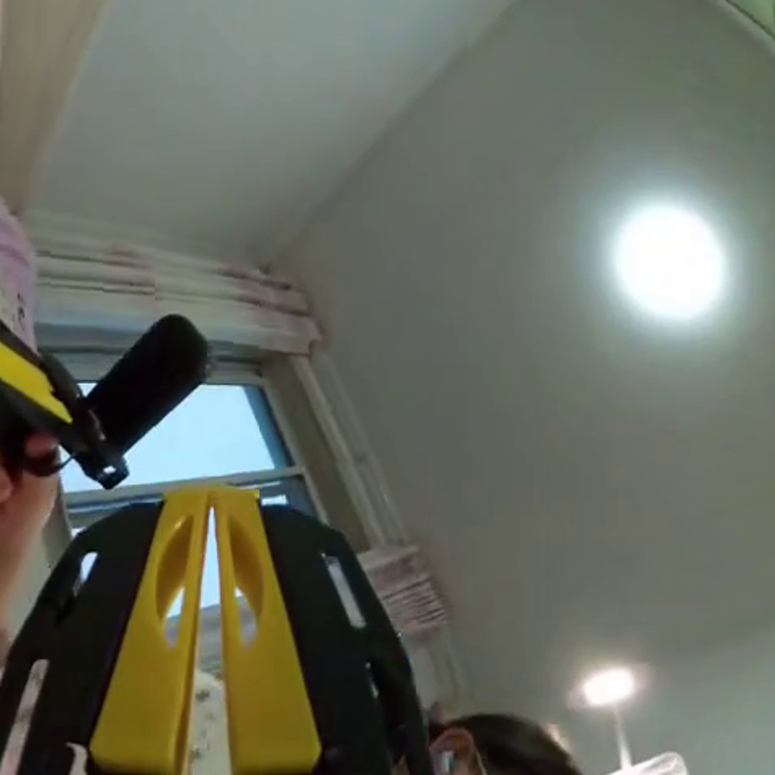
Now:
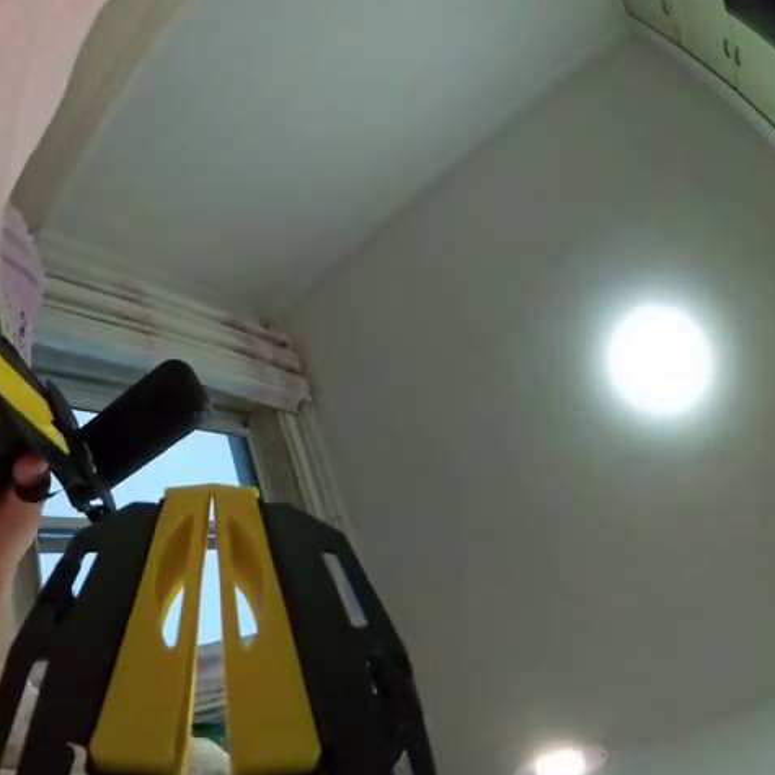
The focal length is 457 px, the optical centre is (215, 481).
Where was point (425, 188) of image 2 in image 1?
[409, 109]
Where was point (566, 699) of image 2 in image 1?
[608, 617]
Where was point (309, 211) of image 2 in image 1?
[293, 148]
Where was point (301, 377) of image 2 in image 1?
[308, 318]
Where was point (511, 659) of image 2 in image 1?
[550, 581]
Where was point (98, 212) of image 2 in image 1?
[78, 183]
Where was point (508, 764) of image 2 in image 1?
[557, 687]
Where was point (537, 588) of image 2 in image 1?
[570, 507]
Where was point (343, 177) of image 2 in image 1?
[323, 109]
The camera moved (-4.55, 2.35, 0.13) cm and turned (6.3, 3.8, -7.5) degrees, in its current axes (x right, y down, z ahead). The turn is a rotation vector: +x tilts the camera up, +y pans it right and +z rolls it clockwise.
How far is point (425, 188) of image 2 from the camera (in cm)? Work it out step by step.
Match in image 1: (409, 109)
Lens distortion: too large to triangulate
Depth by eye ≈ 298.0 cm
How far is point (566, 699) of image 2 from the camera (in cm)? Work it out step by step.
Match in image 1: (608, 617)
Lens distortion: too large to triangulate
Depth by eye ≈ 221.5 cm
